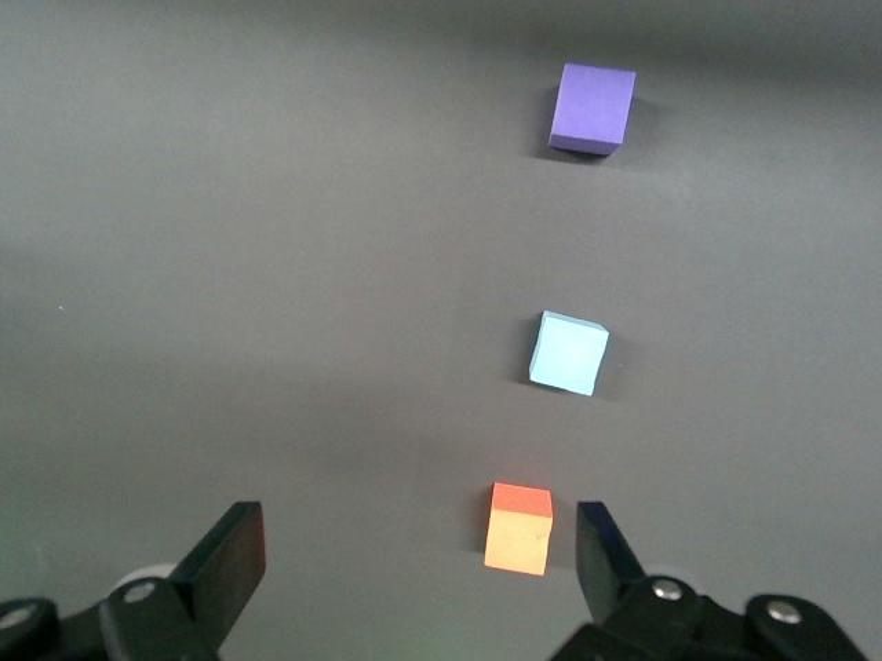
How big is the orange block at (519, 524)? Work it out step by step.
True size ≈ 8.4 cm
Opposite edges: (512, 571), (525, 486)
Apparent size = √((525 − 512)² + (571 − 486)²) = 86 px
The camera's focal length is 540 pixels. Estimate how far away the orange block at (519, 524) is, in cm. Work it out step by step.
Distance = focal length × true size ÷ apparent size = 540 × 8.4 ÷ 86 = 52.7 cm
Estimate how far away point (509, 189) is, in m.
0.531
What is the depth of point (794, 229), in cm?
50.0
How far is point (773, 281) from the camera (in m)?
0.509
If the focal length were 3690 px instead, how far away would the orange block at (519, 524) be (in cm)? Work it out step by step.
Distance = focal length × true size ÷ apparent size = 3690 × 8.4 ÷ 86 = 360.4 cm
